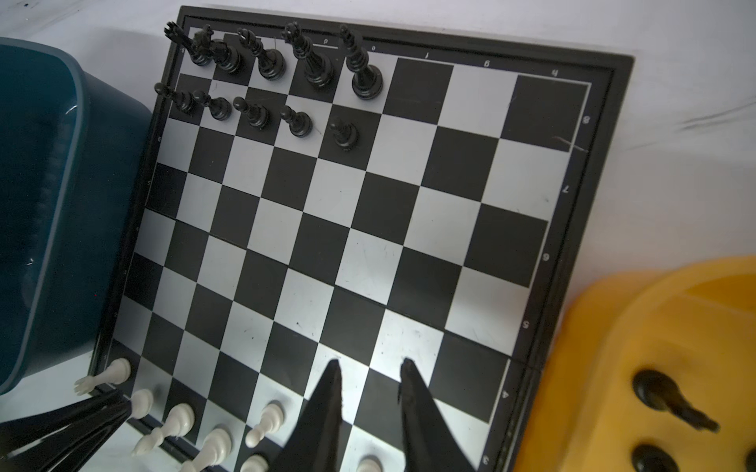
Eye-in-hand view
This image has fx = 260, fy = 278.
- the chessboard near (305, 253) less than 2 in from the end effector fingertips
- no
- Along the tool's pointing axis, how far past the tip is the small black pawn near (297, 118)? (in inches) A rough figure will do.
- 5 in
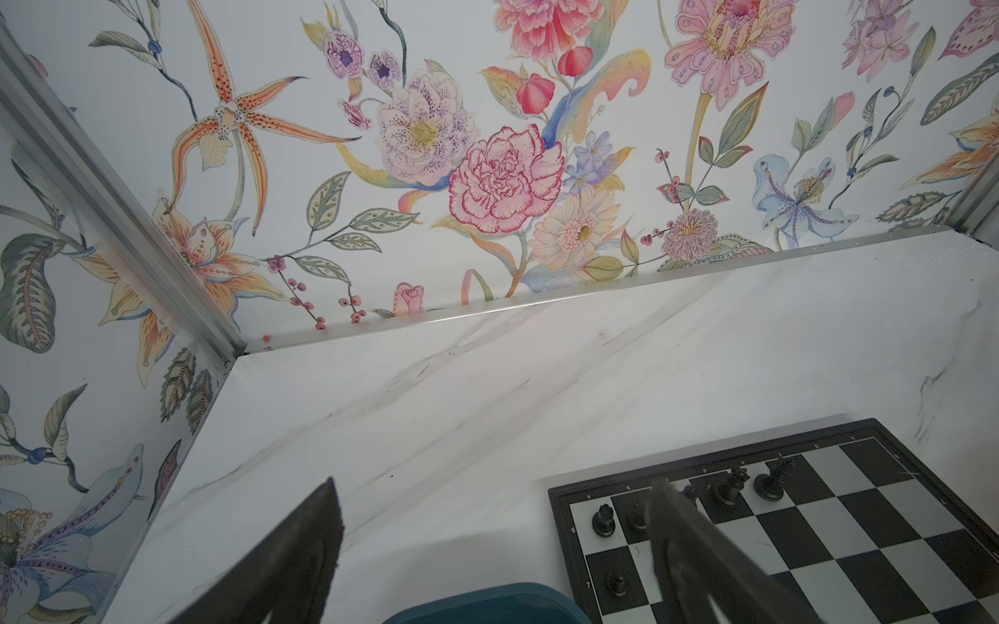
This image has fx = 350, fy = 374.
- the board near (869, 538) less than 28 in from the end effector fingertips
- yes
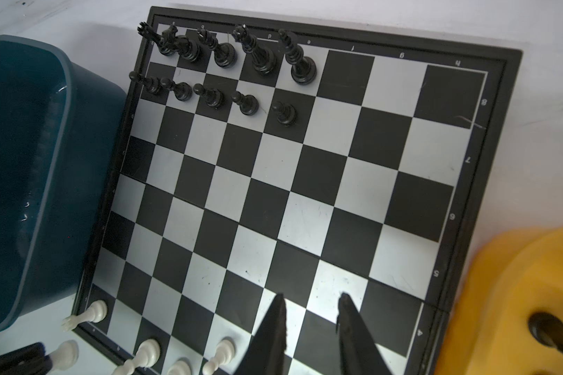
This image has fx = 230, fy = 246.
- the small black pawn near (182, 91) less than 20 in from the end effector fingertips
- yes
